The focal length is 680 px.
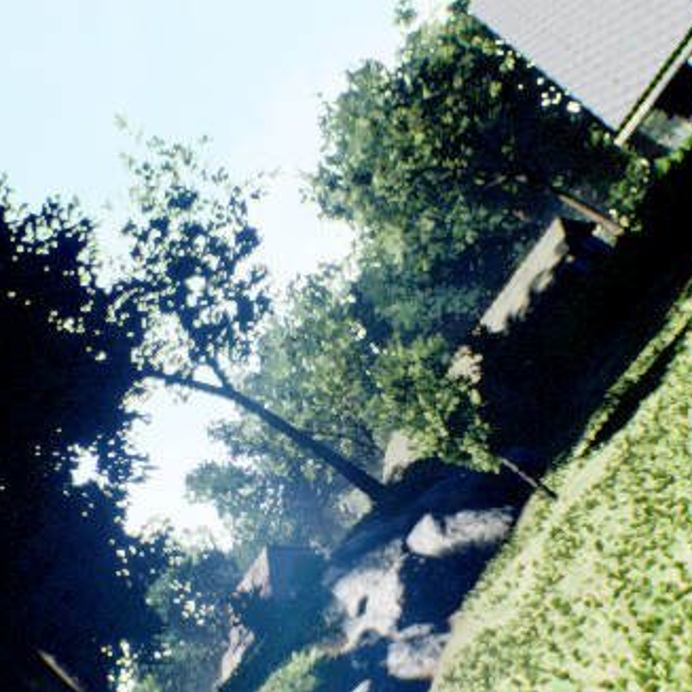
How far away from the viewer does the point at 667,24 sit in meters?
10.5

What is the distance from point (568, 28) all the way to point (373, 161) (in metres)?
40.5

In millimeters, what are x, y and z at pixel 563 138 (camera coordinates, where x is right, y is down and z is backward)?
(23790, -22423, -84745)

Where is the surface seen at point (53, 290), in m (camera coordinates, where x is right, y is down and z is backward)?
(-11.65, -2.14, -26.38)

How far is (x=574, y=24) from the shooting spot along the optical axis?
491 inches

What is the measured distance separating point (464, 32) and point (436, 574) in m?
43.9

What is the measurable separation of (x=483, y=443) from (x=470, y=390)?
1.44 meters

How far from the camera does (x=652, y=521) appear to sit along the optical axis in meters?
8.89

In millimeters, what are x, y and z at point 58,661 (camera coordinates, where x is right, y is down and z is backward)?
(-10336, 11270, -21855)

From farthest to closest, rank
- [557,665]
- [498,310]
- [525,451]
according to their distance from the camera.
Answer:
1. [498,310]
2. [525,451]
3. [557,665]

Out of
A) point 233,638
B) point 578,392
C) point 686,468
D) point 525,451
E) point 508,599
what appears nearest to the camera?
point 686,468

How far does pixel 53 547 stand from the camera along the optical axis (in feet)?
102

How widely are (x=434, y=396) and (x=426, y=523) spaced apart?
4.20 m

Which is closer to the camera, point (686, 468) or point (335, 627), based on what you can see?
point (686, 468)

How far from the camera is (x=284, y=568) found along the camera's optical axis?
234 feet

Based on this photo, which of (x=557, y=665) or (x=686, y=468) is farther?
(x=686, y=468)

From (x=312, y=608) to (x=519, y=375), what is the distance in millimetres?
17624

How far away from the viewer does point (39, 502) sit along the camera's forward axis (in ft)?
94.1

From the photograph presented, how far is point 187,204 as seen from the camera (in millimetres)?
32910

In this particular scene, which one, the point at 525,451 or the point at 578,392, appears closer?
the point at 525,451

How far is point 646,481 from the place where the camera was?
420 inches

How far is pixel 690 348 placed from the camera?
14999 millimetres

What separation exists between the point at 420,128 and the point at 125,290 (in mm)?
29721
